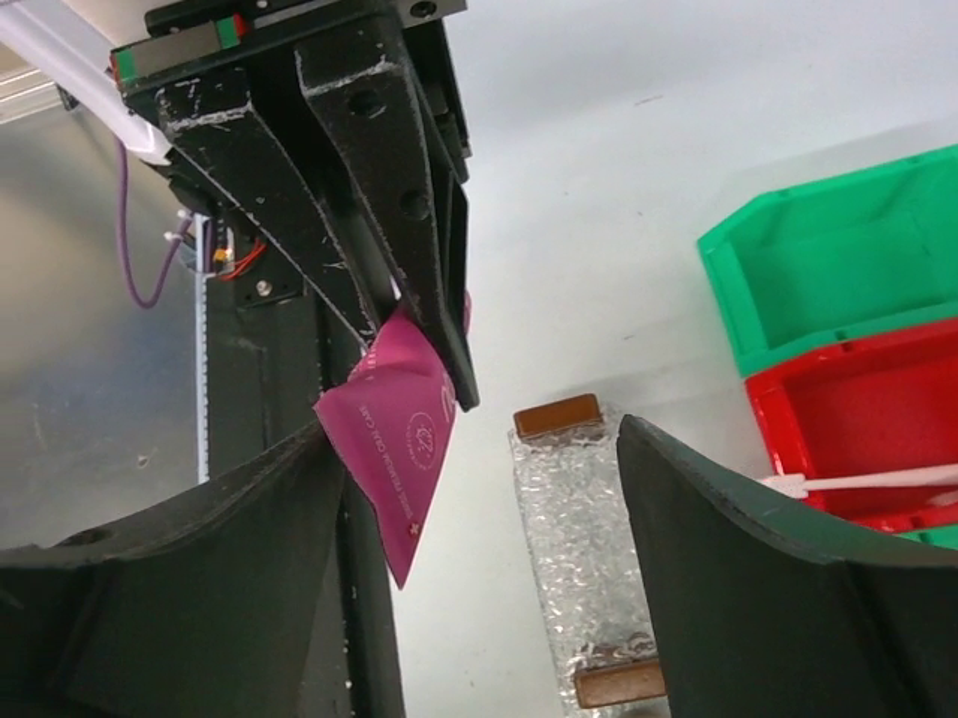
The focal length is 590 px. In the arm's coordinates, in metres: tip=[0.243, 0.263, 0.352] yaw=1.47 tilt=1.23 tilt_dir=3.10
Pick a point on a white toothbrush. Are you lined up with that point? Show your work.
White toothbrush: pixel (919, 477)
Where the gripper would land, going straight down: (557, 523)
Error right in the picture ≈ 0.246 m
Error up in the picture ≈ 0.023 m
Picture right, in the arm's axes = (cos(yaw), sin(yaw)) = (cos(1.47), sin(1.47)) = (0.101, 0.995)
Picture up, in the arm's axes = (-sin(yaw), cos(yaw)) = (-0.995, 0.101)
Move = error right * picture right + error up * picture up = 0.246 * (0.101, 0.995) + 0.023 * (-0.995, 0.101) = (0.002, 0.247) m
Goal = tip + move = (0.243, 0.263) + (0.002, 0.247) = (0.245, 0.510) m
Distance to move = sqrt(0.002^2 + 0.247^2) = 0.247 m
Lined up (within 0.02 m)? 0.247 >= 0.02, so no
